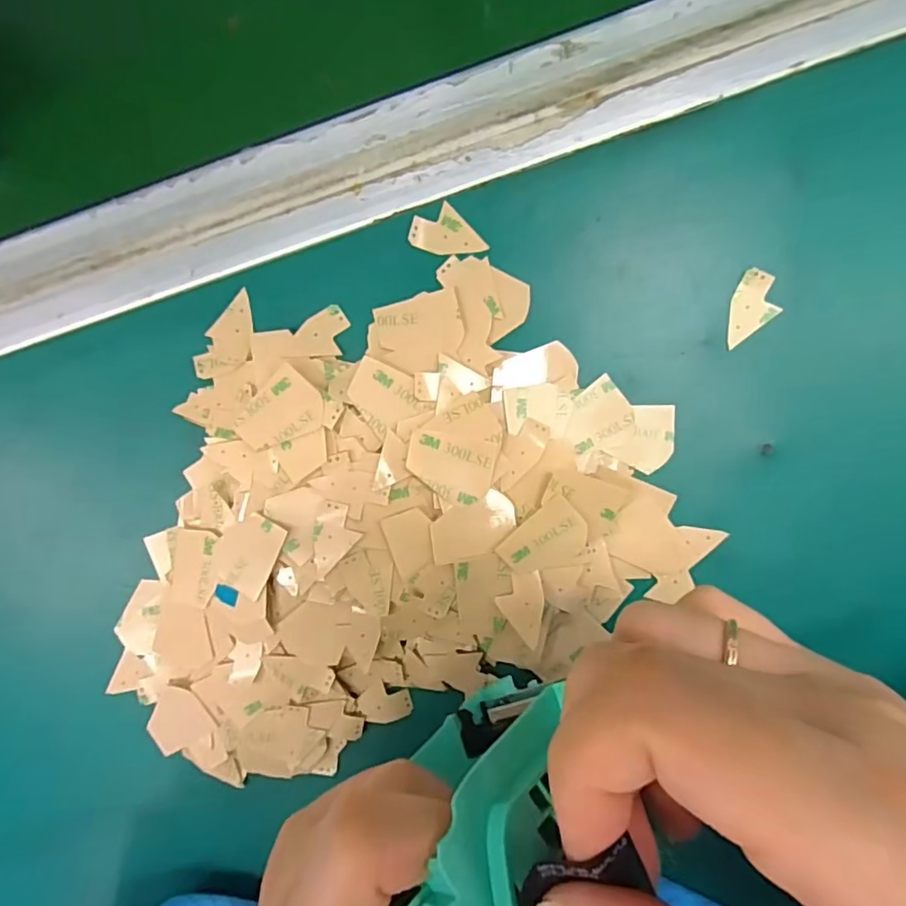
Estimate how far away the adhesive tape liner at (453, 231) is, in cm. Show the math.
Endpoints: (408, 240), (485, 241)
True size ~ 2.7 cm
Size in the image = sqrt((485 - 408)**2 + (241 - 240)**2) = 77 px
Focal length ~ 590 px
Distance from the camera = focal length * true size / size in the image = 590 * 2.7 / 77 = 20.7 cm
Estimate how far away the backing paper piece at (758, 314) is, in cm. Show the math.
Endpoints: (755, 267), (729, 350)
True size ~ 3.0 cm
Size in the image = sqrt((755 - 729)**2 + (350 - 267)**2) = 87 px
Distance from the camera = focal length * true size / size in the image = 590 * 3.0 / 87 = 20.3 cm
